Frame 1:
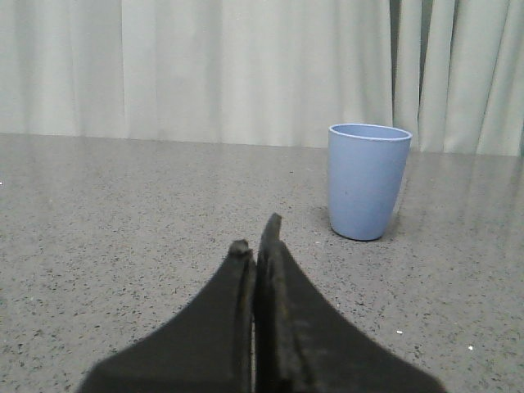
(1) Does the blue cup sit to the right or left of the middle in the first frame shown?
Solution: right
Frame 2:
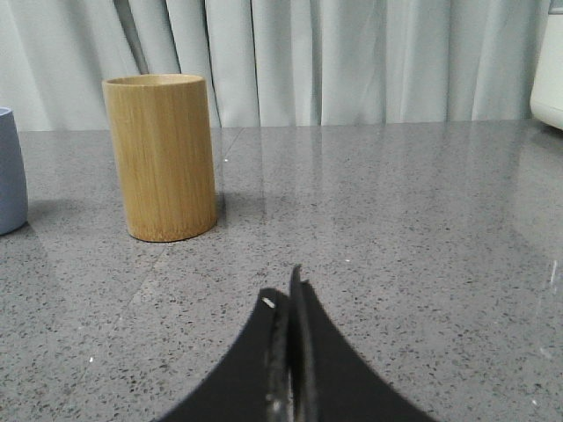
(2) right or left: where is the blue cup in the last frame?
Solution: left
